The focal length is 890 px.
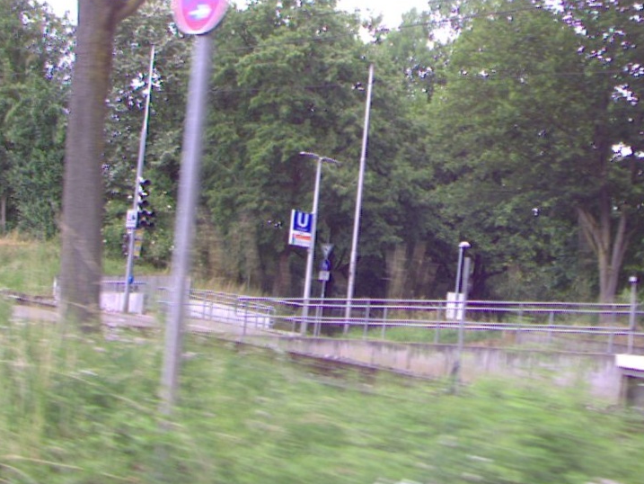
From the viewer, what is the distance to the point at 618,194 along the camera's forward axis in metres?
20.1

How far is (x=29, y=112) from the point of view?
114ft

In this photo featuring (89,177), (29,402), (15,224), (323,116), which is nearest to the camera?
(29,402)

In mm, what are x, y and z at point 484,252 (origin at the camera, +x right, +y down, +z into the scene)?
(6537, 407, 35085)

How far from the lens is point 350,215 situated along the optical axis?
29.1 metres

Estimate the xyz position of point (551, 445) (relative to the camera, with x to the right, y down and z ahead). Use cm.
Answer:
(97, 83, 362)

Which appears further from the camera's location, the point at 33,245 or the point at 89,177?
the point at 33,245

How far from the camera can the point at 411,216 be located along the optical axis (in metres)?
32.0

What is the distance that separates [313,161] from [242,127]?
3.56 metres

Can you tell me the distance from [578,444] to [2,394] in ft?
10.0

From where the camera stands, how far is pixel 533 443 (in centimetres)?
335

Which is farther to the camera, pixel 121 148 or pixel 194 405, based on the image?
pixel 121 148

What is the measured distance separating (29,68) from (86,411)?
3531cm

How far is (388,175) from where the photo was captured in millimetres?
31580

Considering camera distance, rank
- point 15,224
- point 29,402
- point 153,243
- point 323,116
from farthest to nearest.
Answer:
point 15,224, point 153,243, point 323,116, point 29,402

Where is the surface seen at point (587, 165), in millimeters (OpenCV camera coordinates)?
(6382, -1760, 20816)

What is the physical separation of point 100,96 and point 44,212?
28.9 meters

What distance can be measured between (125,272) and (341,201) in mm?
8931

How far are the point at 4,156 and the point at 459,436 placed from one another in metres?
35.6

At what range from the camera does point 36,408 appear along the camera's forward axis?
5173mm

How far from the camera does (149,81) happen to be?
39.6 m

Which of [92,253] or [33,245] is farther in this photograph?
[33,245]

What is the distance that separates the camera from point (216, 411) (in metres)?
4.95
